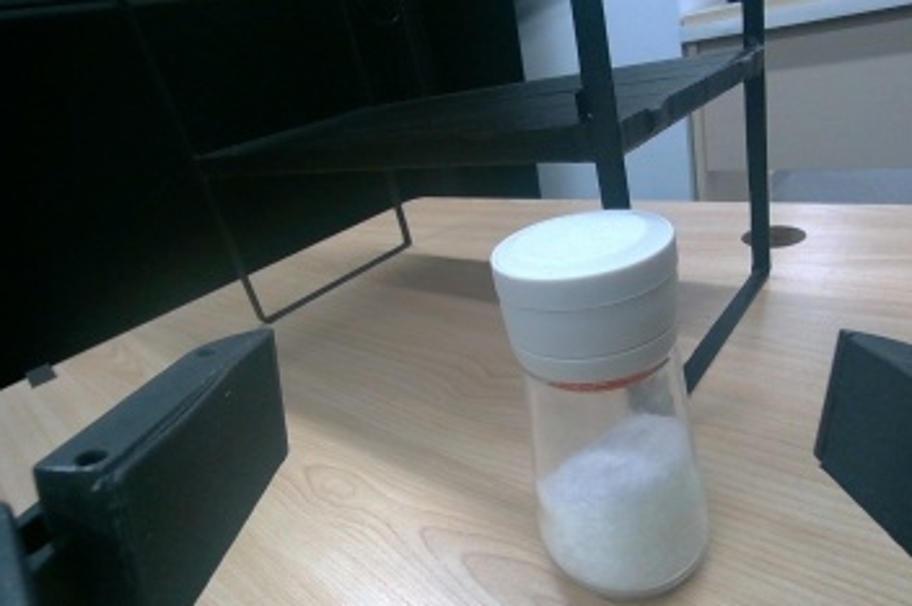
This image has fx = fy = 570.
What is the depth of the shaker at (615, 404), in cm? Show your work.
True size ≈ 5.2 cm
Edges: (531, 414), (686, 396)
Size in pixels = √((686 − 531)² + (414 − 396)²) = 156 px
Depth = focal length × true size ÷ size in pixels = 570 × 5.2 ÷ 156 = 19.0 cm
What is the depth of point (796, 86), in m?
1.359
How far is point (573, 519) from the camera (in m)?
0.199
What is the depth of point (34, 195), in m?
1.086
